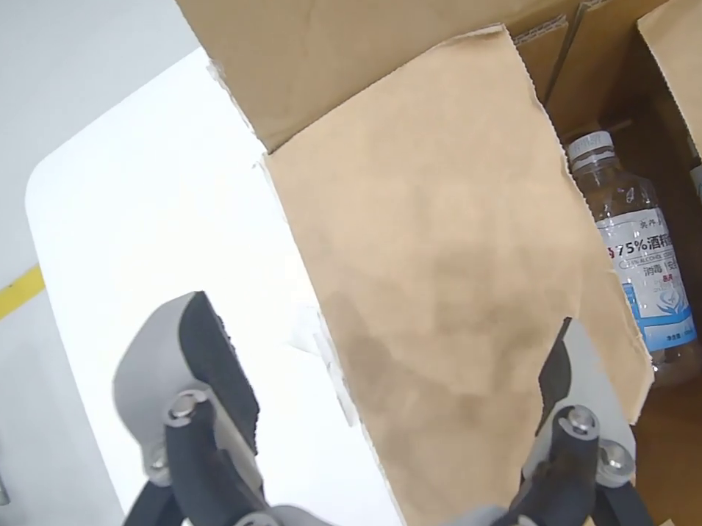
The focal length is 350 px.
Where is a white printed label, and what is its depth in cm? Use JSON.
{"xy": [636, 239], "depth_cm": 22.5}
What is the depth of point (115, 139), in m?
0.378
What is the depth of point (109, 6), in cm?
109.1
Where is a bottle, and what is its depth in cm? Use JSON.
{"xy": [620, 198], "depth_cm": 23.1}
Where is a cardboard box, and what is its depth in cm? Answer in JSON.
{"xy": [447, 236], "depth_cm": 15.4}
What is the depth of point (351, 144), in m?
0.159
